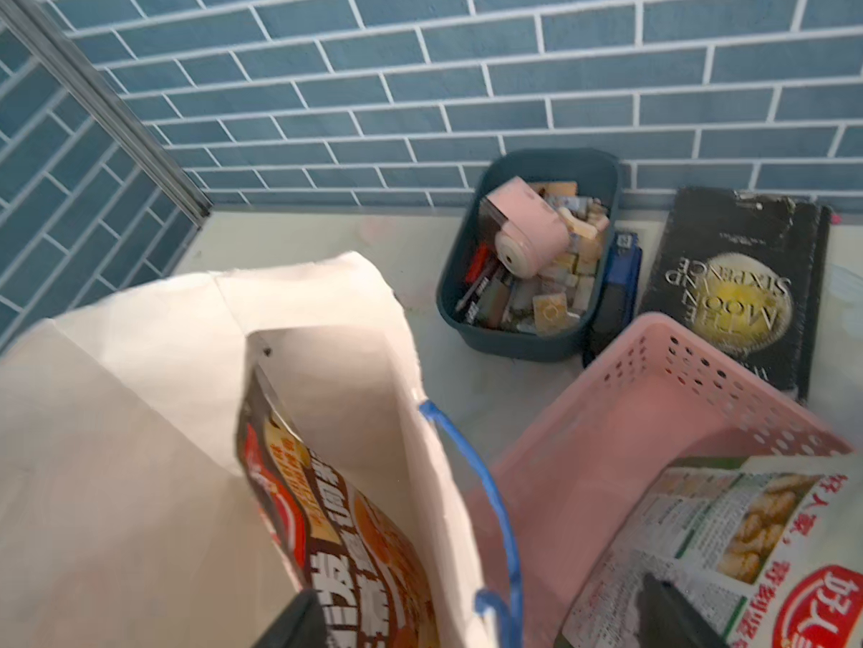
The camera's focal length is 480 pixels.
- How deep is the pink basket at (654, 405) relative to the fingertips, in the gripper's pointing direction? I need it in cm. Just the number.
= 31.7
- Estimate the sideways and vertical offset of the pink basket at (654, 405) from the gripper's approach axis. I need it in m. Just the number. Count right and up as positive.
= [+0.170, -0.176]
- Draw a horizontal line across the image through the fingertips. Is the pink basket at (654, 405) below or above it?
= above
